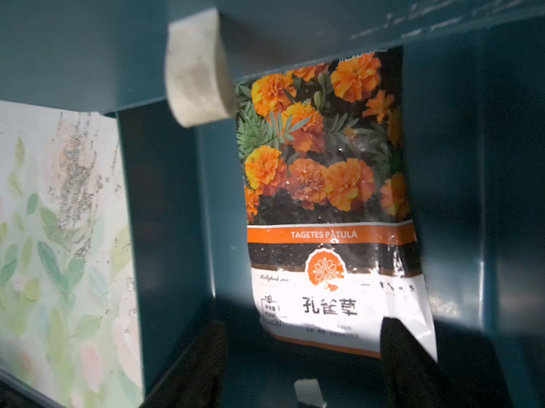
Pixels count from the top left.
gripper lateral delta to the marigold bag seen at (328, 199): Right: 1.8 centimeters
the drawer seen at (481, 178) relative to gripper: Right: 9.5 centimeters; up: 2.5 centimeters; forward: 6.3 centimeters
the marigold bag seen at (328, 199) depth along approach from the gripper tips: 7.1 centimeters
